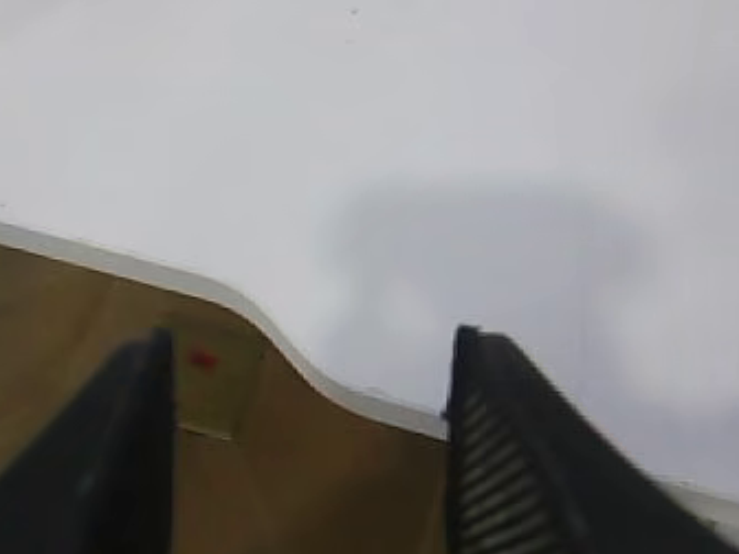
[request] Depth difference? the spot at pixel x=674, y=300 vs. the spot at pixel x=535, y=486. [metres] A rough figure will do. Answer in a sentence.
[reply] The camera's distance to the spot at pixel x=674, y=300 is greater than its distance to the spot at pixel x=535, y=486 by 0.26 m.
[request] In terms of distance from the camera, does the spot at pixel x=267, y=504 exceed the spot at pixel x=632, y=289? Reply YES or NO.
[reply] YES
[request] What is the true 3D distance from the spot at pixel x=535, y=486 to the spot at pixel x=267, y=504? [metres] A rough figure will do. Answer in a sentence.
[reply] The Euclidean distance from the spot at pixel x=535, y=486 to the spot at pixel x=267, y=504 measures 1.11 m.
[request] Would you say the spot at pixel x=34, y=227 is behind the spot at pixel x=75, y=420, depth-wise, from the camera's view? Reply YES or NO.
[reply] YES
